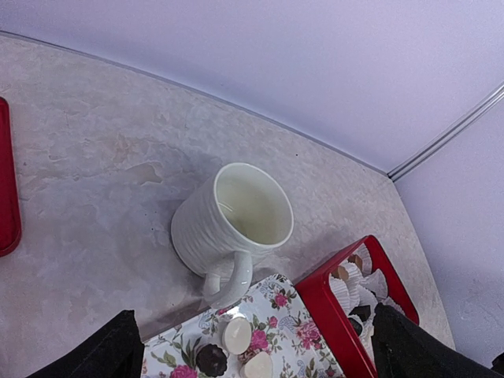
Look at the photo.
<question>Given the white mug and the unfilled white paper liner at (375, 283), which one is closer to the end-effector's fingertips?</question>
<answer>the white mug</answer>
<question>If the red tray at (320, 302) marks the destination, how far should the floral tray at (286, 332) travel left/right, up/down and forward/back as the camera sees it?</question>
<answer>right 4.0 cm, up 3.3 cm and forward 0.7 cm</answer>
